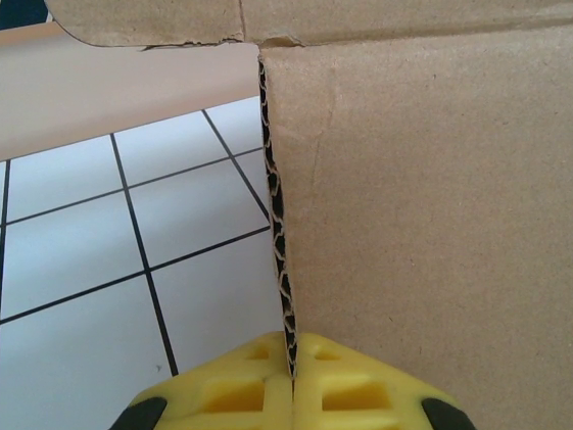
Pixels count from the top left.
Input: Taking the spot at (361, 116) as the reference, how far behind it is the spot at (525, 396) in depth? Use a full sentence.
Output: The spot at (525, 396) is more remote from the camera than the spot at (361, 116) by 39 millimeters.
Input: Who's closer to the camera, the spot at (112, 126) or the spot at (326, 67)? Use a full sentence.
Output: Comparing how far the spot at (112, 126) and the spot at (326, 67) are from the camera, the nearer is the spot at (326, 67).
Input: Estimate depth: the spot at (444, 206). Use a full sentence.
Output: Relative to the camera, the spot at (444, 206) sits at a depth of 115 millimeters.
